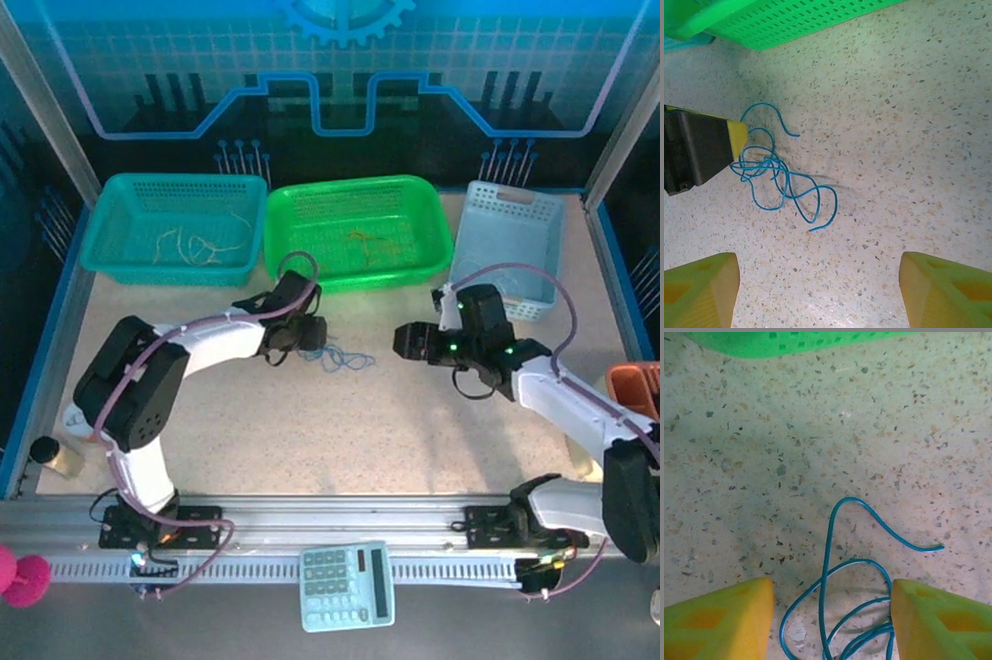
Is the surface at (882, 273) at a shallower depth than the surface at (775, 266)? Answer in JSON.
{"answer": true}

Which sits closer to the camera, the surface at (849, 210) or the surface at (966, 140), in this frame? Answer in JSON.
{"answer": "surface at (966, 140)"}

Say the depth of the surface at (742, 241). Use metres. Answer in JSON.
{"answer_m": 0.273}

How far away from the viewer does the surface at (831, 126) sit (metres)? Answer in JSON.
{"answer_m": 0.238}

What's the camera depth reading for the surface at (783, 120) (metres)? Answer in JSON.
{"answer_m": 0.271}

